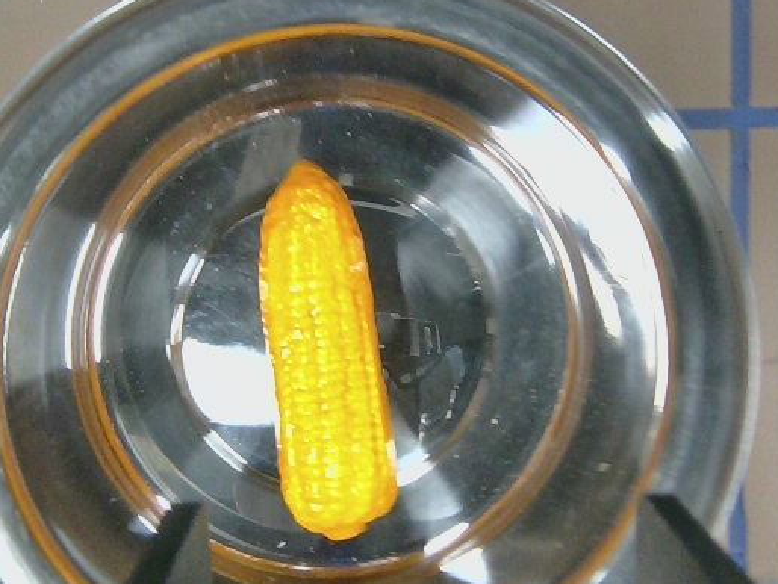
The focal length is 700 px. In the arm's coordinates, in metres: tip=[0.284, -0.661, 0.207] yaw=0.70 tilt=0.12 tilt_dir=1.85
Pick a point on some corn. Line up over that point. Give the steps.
Corn: at (326, 366)
Spot straight below the gripper: (384, 421)
Error right in the image ≈ -0.022 m
Error up in the image ≈ 0.021 m
Image right, in the arm's axes = (cos(yaw), sin(yaw)) = (cos(0.70), sin(0.70)) = (0.765, 0.644)
Image up, in the arm's axes = (-sin(yaw), cos(yaw)) = (-0.644, 0.765)
Move = error right × image right + error up × image up = -0.022 × (0.765, 0.644) + 0.021 × (-0.644, 0.765) = (-0.030, 0.002) m
New position = tip + move = (0.284, -0.661) + (-0.030, 0.002) = (0.254, -0.659) m
Length of the move = √((-0.030)² + 0.002²) = 0.030 m
Already lined up (within 0.02 m)? 0.030 ≥ 0.02, so no
